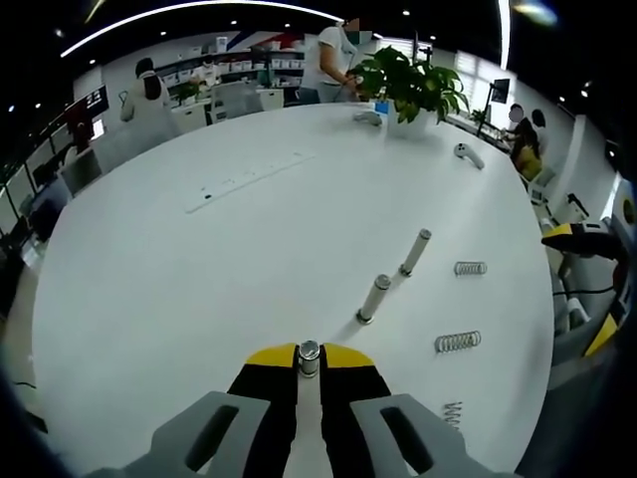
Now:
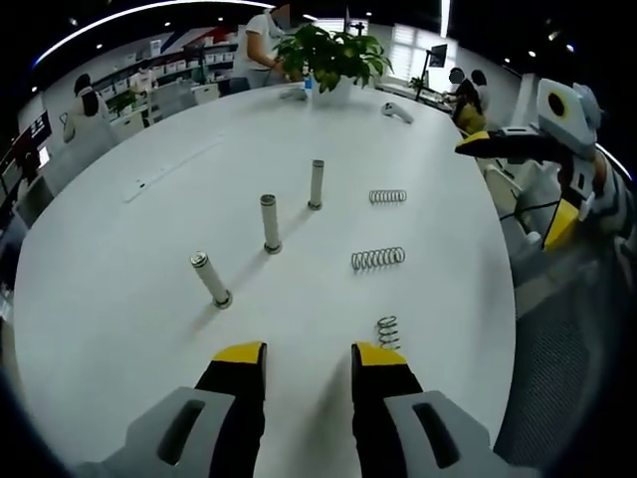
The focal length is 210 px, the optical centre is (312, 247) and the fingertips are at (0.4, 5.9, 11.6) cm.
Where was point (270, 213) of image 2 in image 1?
[380, 294]
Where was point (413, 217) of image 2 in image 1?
[488, 294]
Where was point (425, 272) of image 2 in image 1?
[490, 356]
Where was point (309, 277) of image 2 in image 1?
[396, 355]
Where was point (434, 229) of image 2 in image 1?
[503, 309]
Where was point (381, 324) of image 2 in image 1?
[449, 407]
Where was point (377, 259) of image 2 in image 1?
[458, 343]
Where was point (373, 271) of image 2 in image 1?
[451, 353]
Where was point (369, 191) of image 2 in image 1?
[456, 262]
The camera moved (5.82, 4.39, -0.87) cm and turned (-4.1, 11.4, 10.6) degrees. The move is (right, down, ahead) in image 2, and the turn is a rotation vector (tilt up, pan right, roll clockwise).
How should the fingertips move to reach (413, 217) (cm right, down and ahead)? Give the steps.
Match in image 1: (488, 294)
Lens distortion: too large to triangulate
Depth ≈ 24.5 cm
Right of the camera ≈ 12.9 cm
Down from the camera ≈ -3.8 cm
From the fingertips = (right, down, depth) − fingertips = (12.9, -3.8, 24.5) − (0.4, 5.9, 11.6) = (12.5, -9.7, 12.9) cm
Would the fingertips close on that exact spot? no
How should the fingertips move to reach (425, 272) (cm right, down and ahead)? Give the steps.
Match in image 1: (490, 356)
Lens distortion: too large to triangulate
Depth ≈ 19.1 cm
Right of the camera ≈ 11.5 cm
Down from the camera ≈ 2.6 cm
From the fingertips = (right, down, depth) − fingertips = (11.5, 2.6, 19.1) − (0.4, 5.9, 11.6) = (11.1, -3.3, 7.5) cm
Would the fingertips close on that exact spot? no
